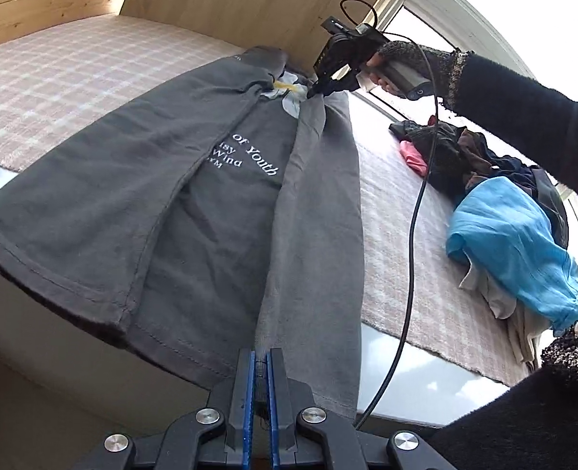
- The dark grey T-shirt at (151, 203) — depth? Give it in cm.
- Its depth is about 17.6cm.
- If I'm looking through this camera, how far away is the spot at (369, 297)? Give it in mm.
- I'd say 244mm.
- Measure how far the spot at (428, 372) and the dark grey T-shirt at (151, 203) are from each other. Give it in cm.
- Roughly 26.3cm.
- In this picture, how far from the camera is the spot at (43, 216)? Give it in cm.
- Looks like 13.4cm.
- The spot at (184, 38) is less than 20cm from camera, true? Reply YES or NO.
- NO
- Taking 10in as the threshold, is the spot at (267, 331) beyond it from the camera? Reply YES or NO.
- NO
